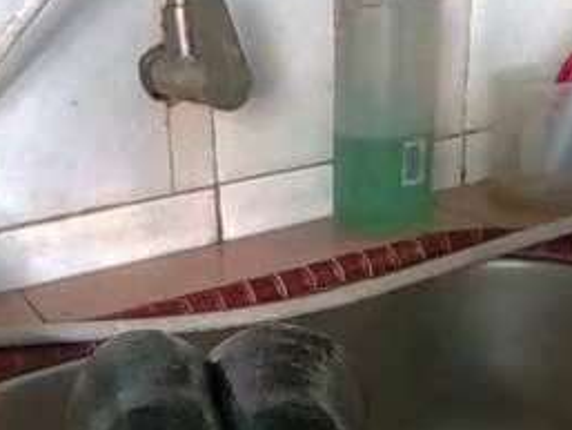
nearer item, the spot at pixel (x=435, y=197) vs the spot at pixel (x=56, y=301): The spot at pixel (x=56, y=301)
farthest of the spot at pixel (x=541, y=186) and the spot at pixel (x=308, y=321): The spot at pixel (x=541, y=186)
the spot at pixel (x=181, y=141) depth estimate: 0.535 m
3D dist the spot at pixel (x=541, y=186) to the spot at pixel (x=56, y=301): 0.314 m
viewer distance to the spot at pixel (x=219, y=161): 0.552 m
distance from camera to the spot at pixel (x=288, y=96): 0.570 m
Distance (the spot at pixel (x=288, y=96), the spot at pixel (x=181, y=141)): 0.077 m
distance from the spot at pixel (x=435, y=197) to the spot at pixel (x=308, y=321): 0.188 m
